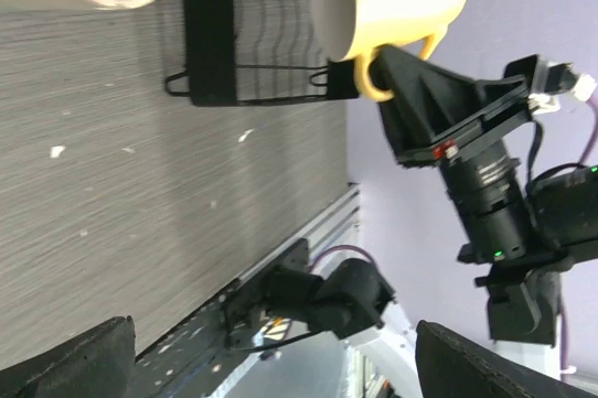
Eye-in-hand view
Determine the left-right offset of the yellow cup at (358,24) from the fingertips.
Right by 5.6 centimeters.
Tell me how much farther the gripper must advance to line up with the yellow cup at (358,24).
26.1 centimeters.
